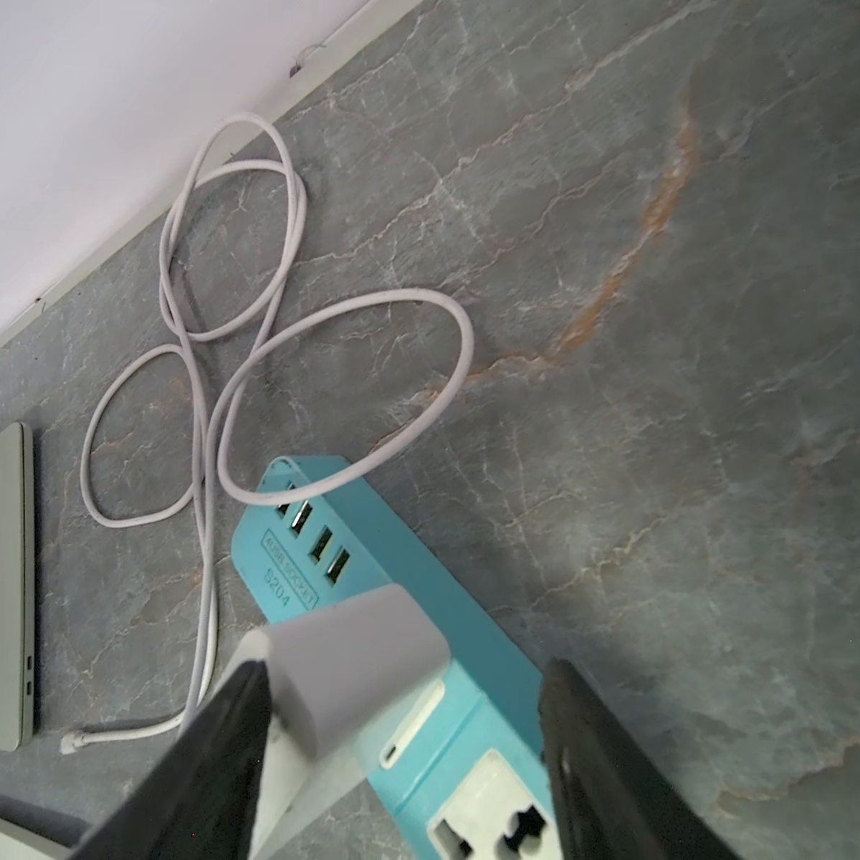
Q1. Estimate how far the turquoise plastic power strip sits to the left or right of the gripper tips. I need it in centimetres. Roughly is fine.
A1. 3 centimetres to the left

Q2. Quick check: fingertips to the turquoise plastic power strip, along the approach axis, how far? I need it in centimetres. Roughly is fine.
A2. roughly 6 centimetres

